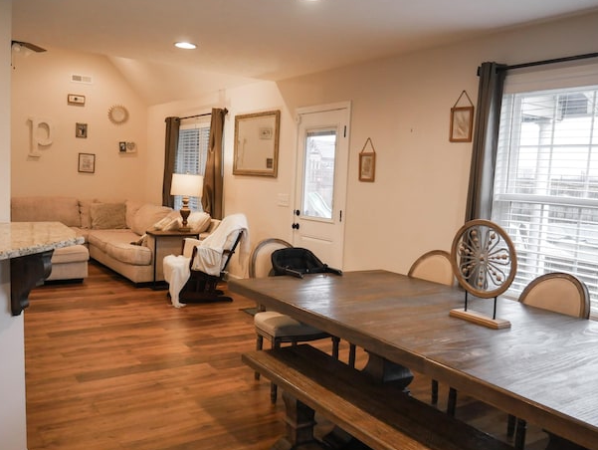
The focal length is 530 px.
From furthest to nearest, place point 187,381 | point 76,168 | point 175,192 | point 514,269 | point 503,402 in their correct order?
point 76,168 → point 175,192 → point 187,381 → point 514,269 → point 503,402

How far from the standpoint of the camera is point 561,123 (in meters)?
3.30

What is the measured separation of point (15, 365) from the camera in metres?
2.29

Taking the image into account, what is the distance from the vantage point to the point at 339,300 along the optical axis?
2675 mm

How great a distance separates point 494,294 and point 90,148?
296 inches

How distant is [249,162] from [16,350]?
4.22m

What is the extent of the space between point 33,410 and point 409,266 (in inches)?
110

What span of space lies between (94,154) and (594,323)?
7732 mm

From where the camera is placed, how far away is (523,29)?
3469 mm

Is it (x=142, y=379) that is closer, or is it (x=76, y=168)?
(x=142, y=379)

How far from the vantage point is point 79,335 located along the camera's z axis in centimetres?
431

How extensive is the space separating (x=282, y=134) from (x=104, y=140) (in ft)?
13.3

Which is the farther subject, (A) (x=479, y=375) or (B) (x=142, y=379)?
(B) (x=142, y=379)

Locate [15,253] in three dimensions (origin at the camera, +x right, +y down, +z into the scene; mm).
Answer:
(-941, 94, 1785)

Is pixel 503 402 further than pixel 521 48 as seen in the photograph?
No

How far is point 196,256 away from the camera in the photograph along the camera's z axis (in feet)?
17.6

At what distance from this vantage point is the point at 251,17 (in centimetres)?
352

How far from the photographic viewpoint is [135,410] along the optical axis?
3.02m

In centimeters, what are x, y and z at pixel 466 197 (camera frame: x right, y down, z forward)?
(120, -20, 382)

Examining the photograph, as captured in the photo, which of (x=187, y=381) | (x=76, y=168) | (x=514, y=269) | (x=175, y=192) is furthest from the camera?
(x=76, y=168)

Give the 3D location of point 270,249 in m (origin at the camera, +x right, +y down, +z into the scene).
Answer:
(-0.21, 0.18, 3.86)

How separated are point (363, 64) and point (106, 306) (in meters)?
3.35

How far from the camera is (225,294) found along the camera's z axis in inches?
237
